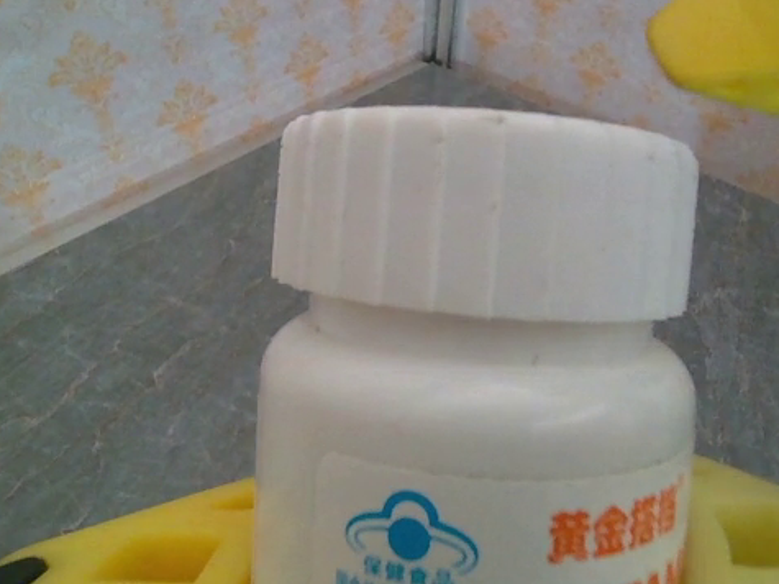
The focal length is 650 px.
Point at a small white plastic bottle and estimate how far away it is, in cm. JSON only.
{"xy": [478, 412], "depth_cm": 5.5}
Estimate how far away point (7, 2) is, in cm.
41.2
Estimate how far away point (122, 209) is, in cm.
50.6
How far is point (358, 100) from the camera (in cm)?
67.8
